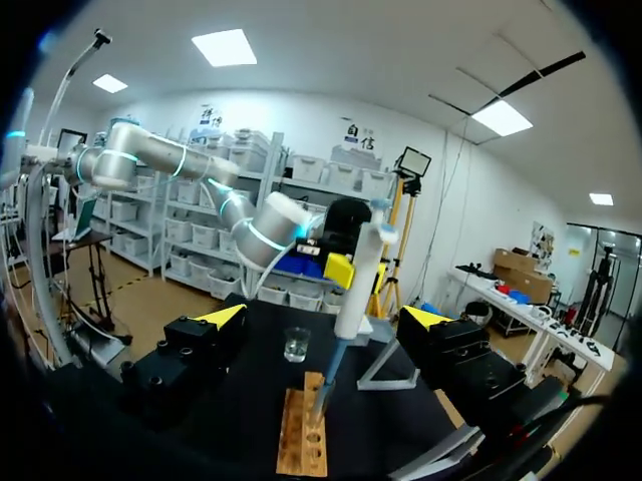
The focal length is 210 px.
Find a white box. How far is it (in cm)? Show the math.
Position in the image: (308, 167)
Endpoints: (293, 166), (321, 171)
Size in the image = sqrt((321 - 293)^2 + (171 - 166)^2) = 28 px
Real size: about 25.5 cm
Distance from the camera = focal length * real size / size in the image = 210 * 25.5 / 28 = 191.2 cm
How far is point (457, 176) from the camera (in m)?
2.431
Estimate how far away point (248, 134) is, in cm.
179.1
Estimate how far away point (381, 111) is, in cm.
230.5
